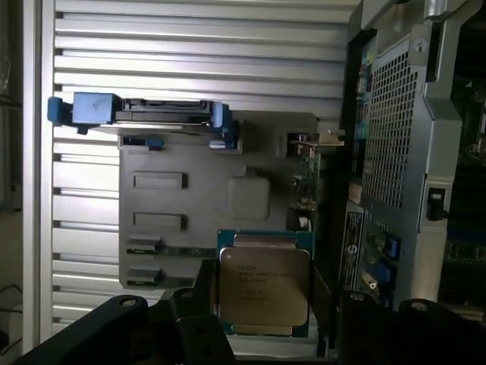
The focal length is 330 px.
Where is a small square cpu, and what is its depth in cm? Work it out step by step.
Location: (265, 265)
Edges: (262, 334), (266, 232)
Span in the image = √((266 - 262)² + (334 - 232)²) = 102 px
Real span ≈ 4.4 cm
Depth = focal length · real span / span in the image = 330 · 4.4 / 102 = 14.2 cm
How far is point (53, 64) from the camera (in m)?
0.371
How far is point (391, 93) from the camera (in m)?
0.251
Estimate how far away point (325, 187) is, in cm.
36.2
